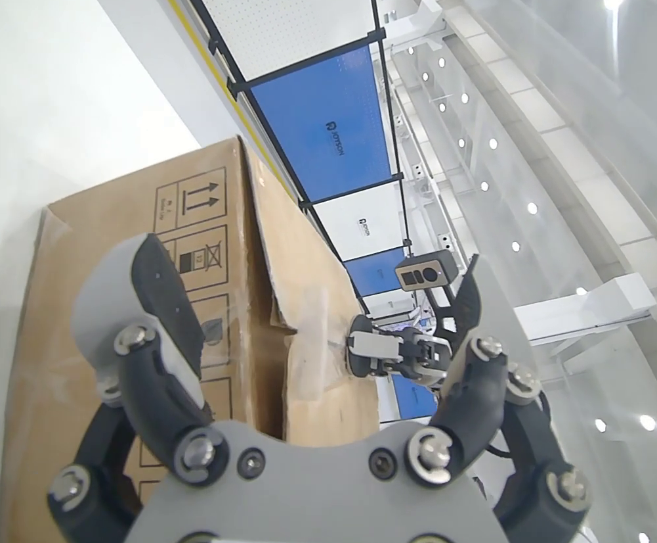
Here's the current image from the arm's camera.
* **measured distance the surface at (573, 147) to the printed box wall @ (198, 192):** 8.8 m
* **measured distance the surface at (249, 438) to the surface at (617, 40):** 8.5 m
* **measured distance the surface at (371, 75) to the surface at (545, 63):** 7.2 m
* **measured distance the surface at (521, 179) to the surface at (564, 279):** 2.6 m
* **camera depth of the surface at (564, 279):** 7.1 m
* **farthest of the printed box wall @ (198, 192) and the surface at (573, 147):** The surface at (573, 147)
